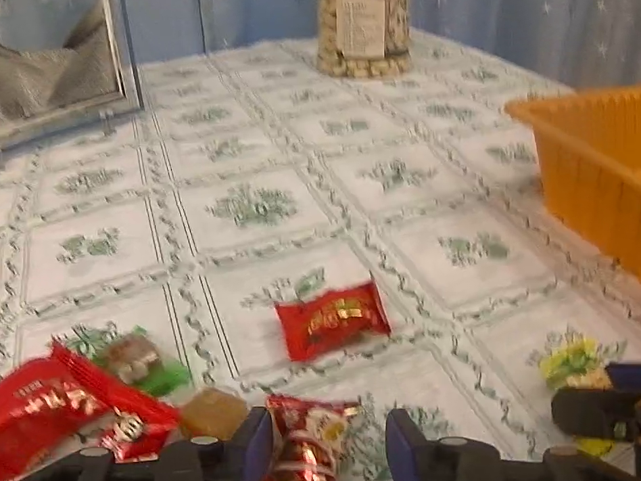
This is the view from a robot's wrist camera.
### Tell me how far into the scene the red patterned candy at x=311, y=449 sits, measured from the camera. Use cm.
roughly 16.0 centimetres

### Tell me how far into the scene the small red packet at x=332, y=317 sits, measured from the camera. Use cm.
roughly 21.0 centimetres

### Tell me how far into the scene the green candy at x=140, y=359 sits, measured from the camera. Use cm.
roughly 19.1 centimetres

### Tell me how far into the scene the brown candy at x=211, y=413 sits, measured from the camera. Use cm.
roughly 17.3 centimetres

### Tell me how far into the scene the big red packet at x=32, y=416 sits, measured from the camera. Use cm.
roughly 15.4 centimetres

